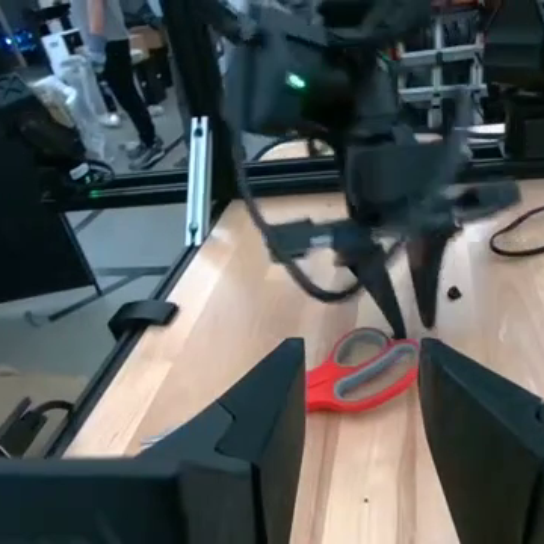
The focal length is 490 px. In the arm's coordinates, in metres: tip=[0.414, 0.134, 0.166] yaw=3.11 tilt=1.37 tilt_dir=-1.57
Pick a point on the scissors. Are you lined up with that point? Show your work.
Scissors: at (358, 372)
Where the gripper would land if lowered vertically: below the picture
Error right in the picture ≈ -0.008 m
Error up in the picture ≈ 0.165 m
Picture right, in the arm's axes = (cos(yaw), sin(yaw)) = (cos(3.11), sin(3.11)) = (-1.000, 0.032)
Picture up, in the arm's axes = (-sin(yaw), cos(yaw)) = (-0.032, -1.000)
Move = error right · picture right + error up · picture up = -0.008 · (-1.000, 0.032) + 0.165 · (-0.032, -1.000) = (0.003, -0.165) m
Target = tip + move = (0.414, 0.134) + (0.003, -0.165) = (0.417, -0.031) m
Distance to move = √(0.003² + (-0.165)²) = 0.165 m
Lined up (within 0.02 m)? 0.165 ≥ 0.02, so no
